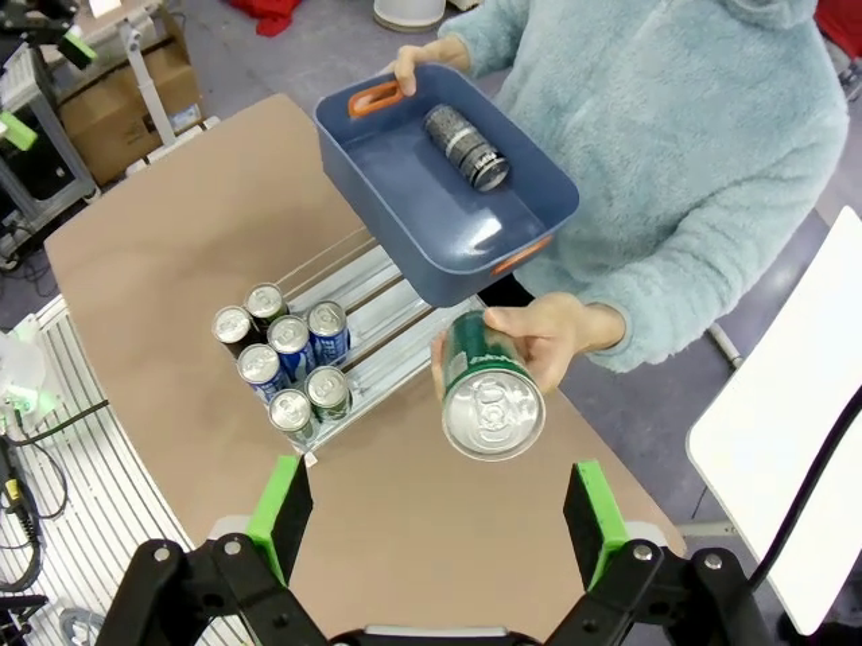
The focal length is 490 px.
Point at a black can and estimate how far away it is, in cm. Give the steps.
Position in the image: (468, 151)
Opposite edges: (449, 162), (479, 134)
Apparent size = √((479 - 449)² + (162 - 134)²) = 41 px
True size ≈ 4.9 cm
Depth = focal length · true size / apparent size = 490 · 4.9 / 41 = 58.6 cm
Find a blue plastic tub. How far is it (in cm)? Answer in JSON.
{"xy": [453, 238], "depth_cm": 55.4}
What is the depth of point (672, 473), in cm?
169.9
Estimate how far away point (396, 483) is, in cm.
68.3
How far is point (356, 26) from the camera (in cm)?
225.6
